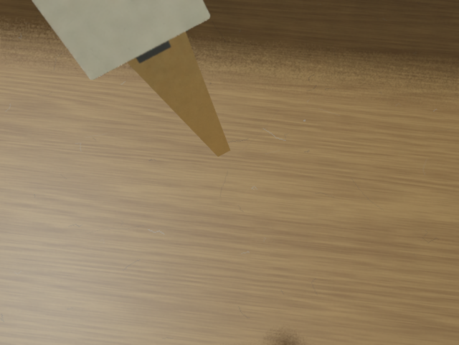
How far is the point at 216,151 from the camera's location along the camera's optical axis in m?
0.325

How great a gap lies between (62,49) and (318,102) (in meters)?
0.222

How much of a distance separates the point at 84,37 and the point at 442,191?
35.4 centimetres

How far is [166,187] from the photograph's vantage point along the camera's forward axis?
19.80 inches

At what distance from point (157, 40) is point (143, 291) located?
0.833 ft

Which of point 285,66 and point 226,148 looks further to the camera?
point 285,66

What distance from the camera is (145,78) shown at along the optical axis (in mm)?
266

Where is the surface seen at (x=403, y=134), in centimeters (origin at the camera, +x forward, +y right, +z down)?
(53.9, 13.4, -2.9)

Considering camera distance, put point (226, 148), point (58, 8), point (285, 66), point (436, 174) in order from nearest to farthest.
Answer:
point (58, 8)
point (226, 148)
point (436, 174)
point (285, 66)

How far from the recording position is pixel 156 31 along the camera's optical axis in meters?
0.224

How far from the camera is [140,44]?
22.5 centimetres

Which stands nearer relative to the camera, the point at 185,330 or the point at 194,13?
the point at 194,13

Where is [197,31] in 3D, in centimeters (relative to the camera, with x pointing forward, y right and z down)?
(61.4, -2.8, -12.3)

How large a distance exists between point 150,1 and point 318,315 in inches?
10.92

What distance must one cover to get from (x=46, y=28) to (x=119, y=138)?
15.1 centimetres

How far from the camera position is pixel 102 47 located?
0.727 feet

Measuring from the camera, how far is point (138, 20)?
219 mm

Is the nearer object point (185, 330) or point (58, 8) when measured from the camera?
point (58, 8)

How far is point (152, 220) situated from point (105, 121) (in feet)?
0.340

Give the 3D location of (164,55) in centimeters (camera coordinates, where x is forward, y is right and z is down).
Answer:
(25.9, -2.4, -4.3)

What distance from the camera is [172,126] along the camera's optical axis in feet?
1.774

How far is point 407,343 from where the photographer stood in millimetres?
428

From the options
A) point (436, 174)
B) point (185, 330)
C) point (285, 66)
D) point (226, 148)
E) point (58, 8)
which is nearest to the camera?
point (58, 8)
